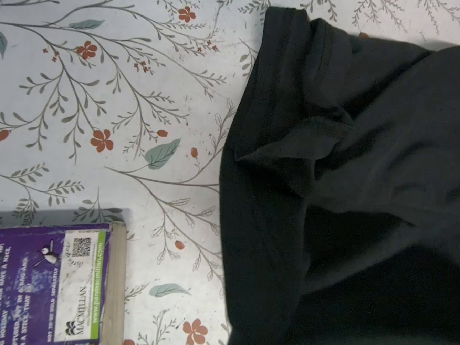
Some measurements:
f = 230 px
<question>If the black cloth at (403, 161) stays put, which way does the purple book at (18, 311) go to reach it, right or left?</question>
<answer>Right</answer>
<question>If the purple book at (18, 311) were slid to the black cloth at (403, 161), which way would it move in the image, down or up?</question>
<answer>Up</answer>
